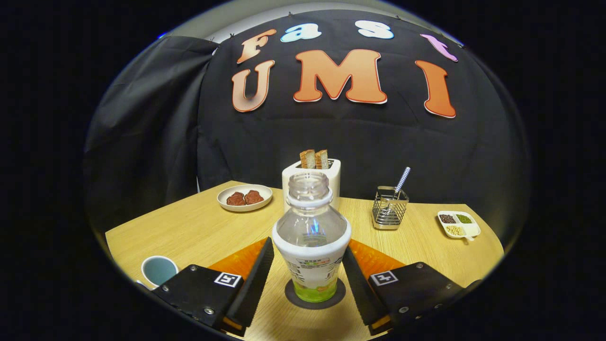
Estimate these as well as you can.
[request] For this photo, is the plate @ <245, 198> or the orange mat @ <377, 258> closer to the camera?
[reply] orange mat
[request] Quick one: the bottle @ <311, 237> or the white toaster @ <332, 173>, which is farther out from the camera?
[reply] white toaster
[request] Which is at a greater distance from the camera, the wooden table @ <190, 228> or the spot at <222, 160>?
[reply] spot at <222, 160>
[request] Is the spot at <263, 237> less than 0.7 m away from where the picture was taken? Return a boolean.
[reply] true
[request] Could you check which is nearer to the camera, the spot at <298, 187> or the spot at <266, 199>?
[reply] spot at <298, 187>
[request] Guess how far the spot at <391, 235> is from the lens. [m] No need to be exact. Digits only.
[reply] 0.30
